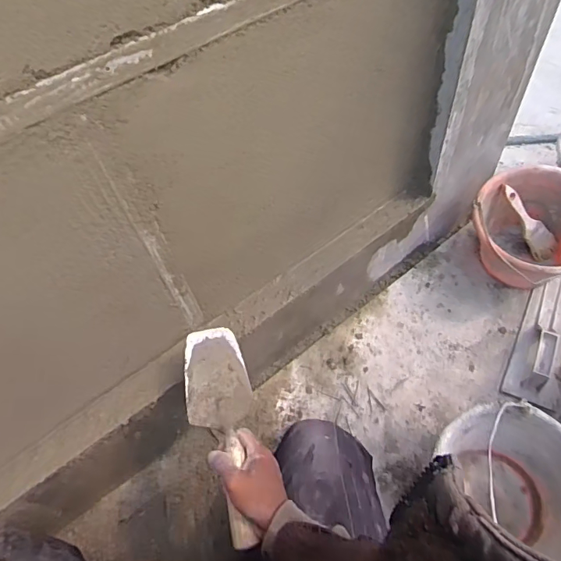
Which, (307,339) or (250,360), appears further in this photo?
(307,339)

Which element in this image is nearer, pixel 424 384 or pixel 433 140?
pixel 433 140

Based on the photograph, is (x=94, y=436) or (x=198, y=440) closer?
(x=94, y=436)

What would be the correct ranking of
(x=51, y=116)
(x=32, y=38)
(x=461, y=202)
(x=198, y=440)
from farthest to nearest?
(x=461, y=202) > (x=198, y=440) > (x=51, y=116) > (x=32, y=38)

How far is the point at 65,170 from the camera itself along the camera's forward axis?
0.448m

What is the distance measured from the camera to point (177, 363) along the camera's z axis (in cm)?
72.1

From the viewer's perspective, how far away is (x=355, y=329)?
921 mm

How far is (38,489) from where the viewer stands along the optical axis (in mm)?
670

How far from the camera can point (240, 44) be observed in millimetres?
469

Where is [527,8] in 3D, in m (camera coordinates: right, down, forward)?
(0.354, -0.388, 0.648)

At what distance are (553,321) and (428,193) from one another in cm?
36.1

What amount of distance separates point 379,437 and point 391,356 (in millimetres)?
150

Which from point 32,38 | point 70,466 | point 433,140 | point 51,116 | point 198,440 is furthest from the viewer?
point 198,440

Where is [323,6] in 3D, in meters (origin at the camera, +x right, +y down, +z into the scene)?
(0.047, -0.297, 0.501)

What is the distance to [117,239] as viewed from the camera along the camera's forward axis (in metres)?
0.536

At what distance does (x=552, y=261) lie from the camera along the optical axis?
3.064 ft

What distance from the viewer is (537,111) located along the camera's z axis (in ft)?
3.788

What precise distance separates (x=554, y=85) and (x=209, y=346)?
1149mm

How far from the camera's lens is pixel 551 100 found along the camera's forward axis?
1162 mm

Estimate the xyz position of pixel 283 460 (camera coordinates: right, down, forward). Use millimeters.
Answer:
(6, 280, 737)

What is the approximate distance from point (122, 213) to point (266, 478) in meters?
0.349

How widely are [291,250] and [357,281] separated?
163 mm

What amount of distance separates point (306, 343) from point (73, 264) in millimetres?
495
